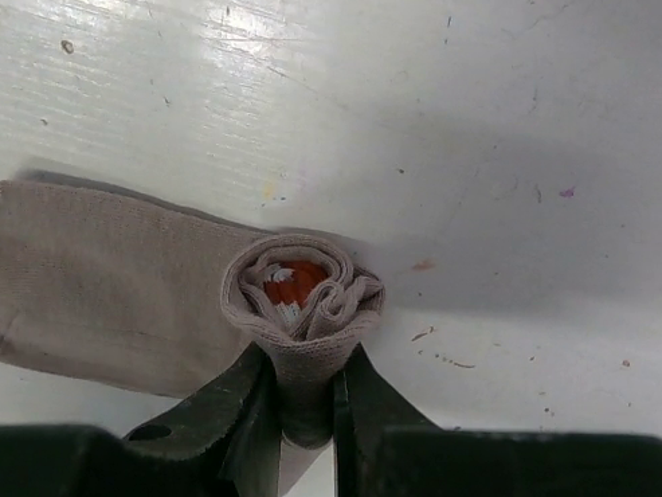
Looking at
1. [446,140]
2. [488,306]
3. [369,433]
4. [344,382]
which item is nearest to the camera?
[369,433]

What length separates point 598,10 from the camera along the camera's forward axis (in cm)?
10.5

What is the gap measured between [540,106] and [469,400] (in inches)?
4.17

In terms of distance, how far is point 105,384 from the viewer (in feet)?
0.627

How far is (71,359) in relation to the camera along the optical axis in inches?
6.99

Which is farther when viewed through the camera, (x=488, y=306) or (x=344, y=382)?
(x=488, y=306)

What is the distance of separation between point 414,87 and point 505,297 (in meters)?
0.068

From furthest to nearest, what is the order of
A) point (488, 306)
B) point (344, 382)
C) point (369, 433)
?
point (488, 306) → point (344, 382) → point (369, 433)

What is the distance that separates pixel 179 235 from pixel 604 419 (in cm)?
15.3

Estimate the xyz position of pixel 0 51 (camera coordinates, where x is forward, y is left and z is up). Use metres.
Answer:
(0.126, 0.078, 0.047)

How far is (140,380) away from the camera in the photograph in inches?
7.20

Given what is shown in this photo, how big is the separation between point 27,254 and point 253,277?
7.0 centimetres

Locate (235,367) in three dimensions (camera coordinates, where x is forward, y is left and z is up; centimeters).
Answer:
(10.6, 1.9, -2.4)

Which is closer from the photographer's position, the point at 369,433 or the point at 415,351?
the point at 369,433

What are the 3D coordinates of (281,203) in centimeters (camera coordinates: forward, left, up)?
(14.2, 1.3, 1.2)

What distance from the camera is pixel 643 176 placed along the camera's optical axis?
12.4cm

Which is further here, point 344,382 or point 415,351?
point 415,351

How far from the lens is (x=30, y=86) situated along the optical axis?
0.130m

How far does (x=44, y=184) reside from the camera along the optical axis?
143 mm

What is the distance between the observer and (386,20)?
0.111m

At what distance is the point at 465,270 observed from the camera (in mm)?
147

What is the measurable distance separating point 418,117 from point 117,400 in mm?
165

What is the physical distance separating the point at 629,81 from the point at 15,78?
14.1 cm
